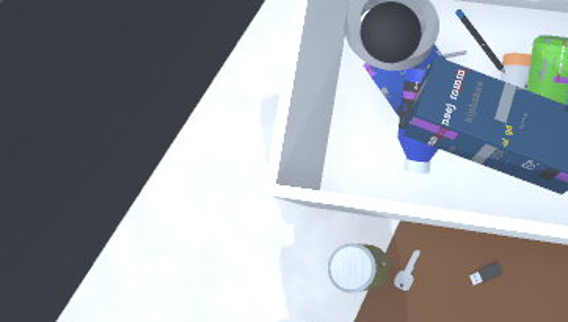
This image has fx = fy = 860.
(1) Which lies at a shorter distance from the camera: the spot at (344, 102) or the ball seen at (391, 32)? Tell me briefly.
Solution: The ball seen at (391, 32) is closest.
(2) Which lies at a shorter distance from the camera: the spot at (228, 27) or the spot at (291, 197)? Tell me briefly.
Solution: The spot at (291, 197) is closest.
(3) Which lies at a shorter distance from the camera: the spot at (424, 40) or the spot at (146, 46)? Tell me briefly.
Solution: The spot at (424, 40) is closest.
(4) What's the range from the camera to the spot at (430, 197) in centimetres? Tell me briefly.
Solution: Its depth is about 105.8 cm.
(5) Work out how far the spot at (228, 27) is from the ball seen at (391, 32). Answer in centimetres. Tell me briefly.
Solution: 50.6 cm or so.
(6) So how far is the spot at (291, 197) from the spot at (430, 197) in centimetres? Tell me briefly.
Solution: They're about 25.1 cm apart.
(7) How far are the spot at (474, 21) and the spot at (146, 46) from each other in centimetres? Tell me briefly.
Solution: ~43.3 cm
(8) what depth is the spot at (474, 21) at
Answer in centimetres. Tell me briefly.
Solution: About 106.8 cm from the camera.
